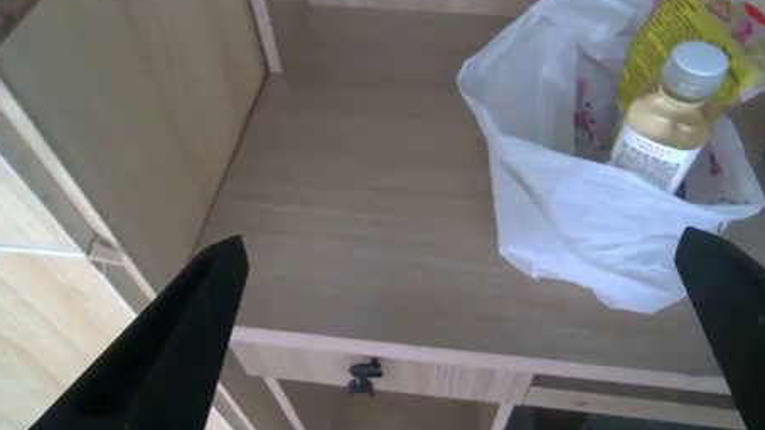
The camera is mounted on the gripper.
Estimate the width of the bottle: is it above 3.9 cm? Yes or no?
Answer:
yes
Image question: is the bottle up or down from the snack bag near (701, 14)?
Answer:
down
